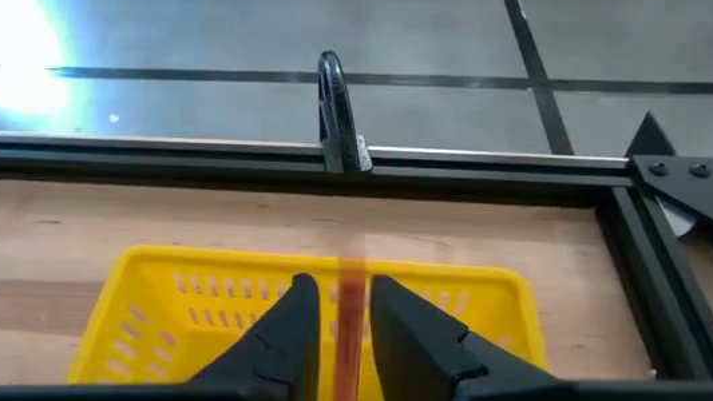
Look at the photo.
What horizontal-and-vertical displacement aligns the gripper with the yellow tray located at (183,298), in cm?
=> 6.4 cm left, 4.1 cm down.
